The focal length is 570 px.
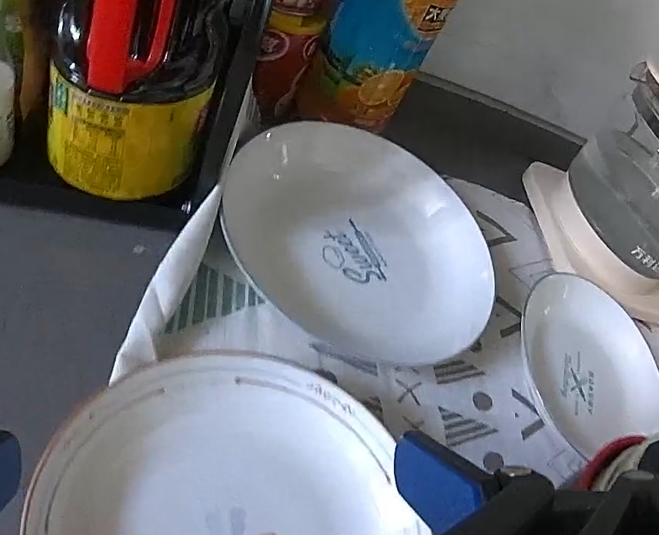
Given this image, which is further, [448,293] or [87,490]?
[448,293]

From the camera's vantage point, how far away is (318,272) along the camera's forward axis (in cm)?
39.2

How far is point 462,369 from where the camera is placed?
0.398 metres

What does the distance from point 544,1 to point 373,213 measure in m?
0.277

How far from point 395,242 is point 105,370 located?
239 millimetres

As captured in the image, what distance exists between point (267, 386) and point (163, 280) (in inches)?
3.30

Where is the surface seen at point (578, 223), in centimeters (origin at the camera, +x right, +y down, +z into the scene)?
(23.5, -4.3, 50.1)

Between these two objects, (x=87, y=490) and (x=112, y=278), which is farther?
(x=112, y=278)

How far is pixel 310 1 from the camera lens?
40.4 cm

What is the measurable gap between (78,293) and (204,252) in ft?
0.284

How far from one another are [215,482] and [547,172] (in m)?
0.460

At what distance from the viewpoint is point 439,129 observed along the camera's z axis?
548 mm

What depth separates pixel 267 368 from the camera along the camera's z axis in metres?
0.303

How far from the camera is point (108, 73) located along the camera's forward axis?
0.269 meters

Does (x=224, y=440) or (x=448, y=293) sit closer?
(x=224, y=440)

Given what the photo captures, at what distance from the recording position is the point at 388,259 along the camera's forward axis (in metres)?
0.426

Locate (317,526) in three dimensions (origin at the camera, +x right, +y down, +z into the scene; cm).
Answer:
(-0.2, 13.8, 28.5)

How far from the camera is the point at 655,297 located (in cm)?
53.1

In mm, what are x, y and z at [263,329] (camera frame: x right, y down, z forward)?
(-41, 38, 350)

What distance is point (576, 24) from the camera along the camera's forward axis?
0.499 m

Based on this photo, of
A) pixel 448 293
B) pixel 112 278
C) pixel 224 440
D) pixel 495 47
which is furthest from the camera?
pixel 495 47

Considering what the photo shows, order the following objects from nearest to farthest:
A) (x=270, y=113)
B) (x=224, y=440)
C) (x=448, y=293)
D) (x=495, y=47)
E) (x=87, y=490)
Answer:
(x=87, y=490)
(x=224, y=440)
(x=448, y=293)
(x=270, y=113)
(x=495, y=47)

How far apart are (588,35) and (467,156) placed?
0.189 m
